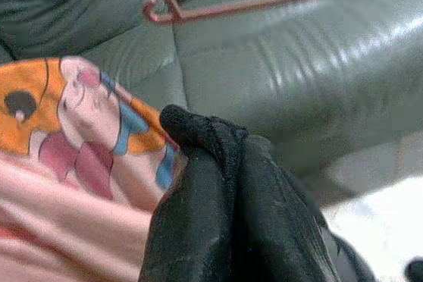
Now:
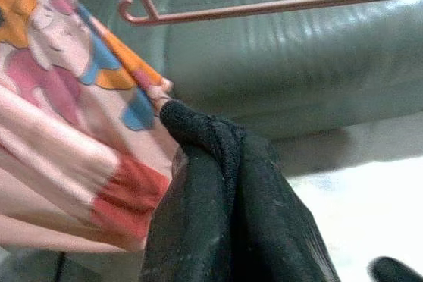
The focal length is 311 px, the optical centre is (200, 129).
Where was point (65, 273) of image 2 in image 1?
out of view
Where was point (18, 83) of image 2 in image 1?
[53, 169]
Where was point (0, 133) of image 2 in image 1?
[40, 226]
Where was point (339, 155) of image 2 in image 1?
[371, 176]
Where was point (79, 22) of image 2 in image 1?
[106, 92]
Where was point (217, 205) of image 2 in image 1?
on the gripper
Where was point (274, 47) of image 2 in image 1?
[296, 83]
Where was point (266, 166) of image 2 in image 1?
on the gripper
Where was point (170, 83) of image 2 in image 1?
hidden
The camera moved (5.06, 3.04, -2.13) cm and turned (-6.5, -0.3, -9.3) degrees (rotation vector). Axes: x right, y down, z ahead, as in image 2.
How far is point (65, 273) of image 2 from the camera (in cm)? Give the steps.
Same point in image 1: out of view, so can't triangulate
Depth by eye ≈ 86.2 cm
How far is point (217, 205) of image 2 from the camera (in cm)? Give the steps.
Same point in image 1: it moves with the camera, so can't triangulate
Depth by eye ≈ 6.1 cm
